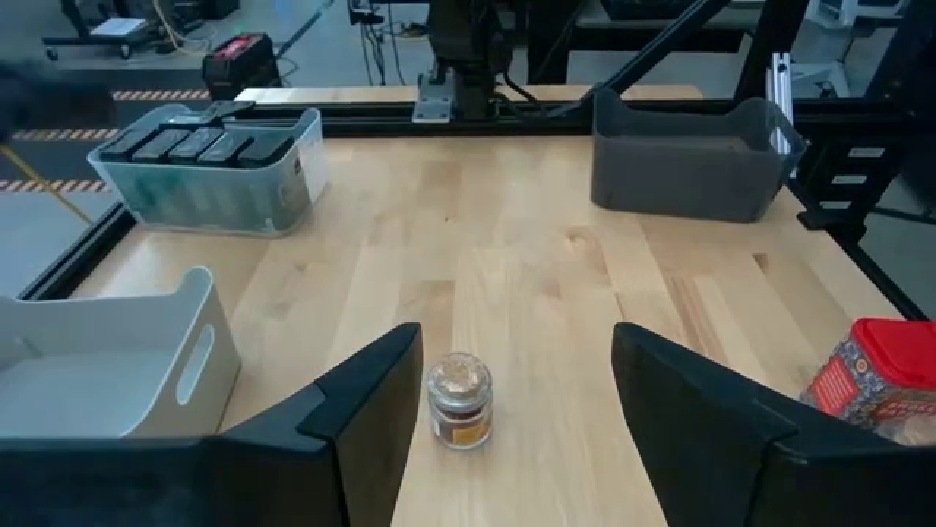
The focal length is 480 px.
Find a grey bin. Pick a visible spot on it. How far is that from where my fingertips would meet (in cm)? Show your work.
Where the fingertips would meet: pixel (515, 350), depth ~ 11.0 cm
Grey bin: pixel (691, 166), depth ~ 45.7 cm
Forward = object depth - fingertip depth = 45.7 - 11.0 = 34.7 cm
Right of the fingertips ~ 20.2 cm
Down from the fingertips ~ -11.7 cm
Total distance = sqrt(forward**2 + right**2 + down**2) = sqrt(34.7**2 + 20.2**2 + (-11.7)**2) = 41.8 cm
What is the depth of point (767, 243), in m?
0.460
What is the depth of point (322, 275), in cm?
43.6
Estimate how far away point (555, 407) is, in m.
0.329
